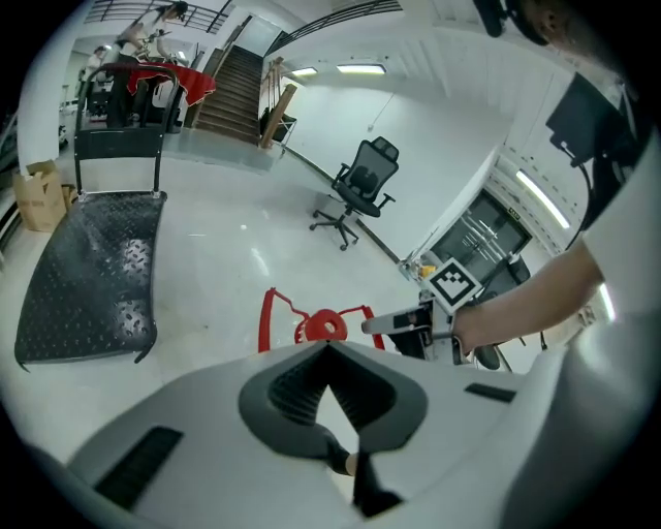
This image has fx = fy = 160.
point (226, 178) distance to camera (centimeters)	104.1
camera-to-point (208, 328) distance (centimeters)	52.2
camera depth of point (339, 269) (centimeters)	132.9
